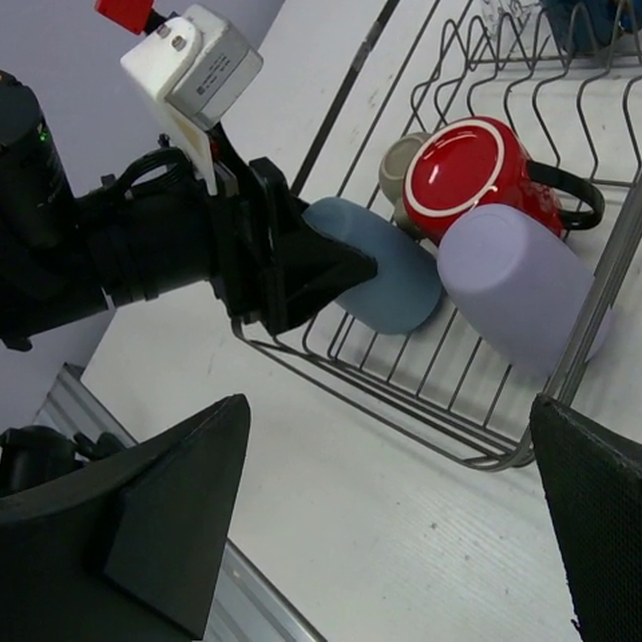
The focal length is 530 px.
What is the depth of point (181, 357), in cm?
61.6
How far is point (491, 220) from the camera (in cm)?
26.8
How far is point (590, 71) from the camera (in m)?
0.427
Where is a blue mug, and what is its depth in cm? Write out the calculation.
Pixel: (611, 23)
Edges: (551, 27), (641, 27)
Span in pixels = 641 - 551 = 90 px
Physical span ≈ 6.4 cm
Distance from the camera = focal length × physical span / span in pixels = 530 × 6.4 / 90 = 37.7 cm
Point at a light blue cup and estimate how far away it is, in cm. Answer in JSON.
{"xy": [397, 301], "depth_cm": 38.2}
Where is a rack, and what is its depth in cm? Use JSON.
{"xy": [609, 114], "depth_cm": 40.2}
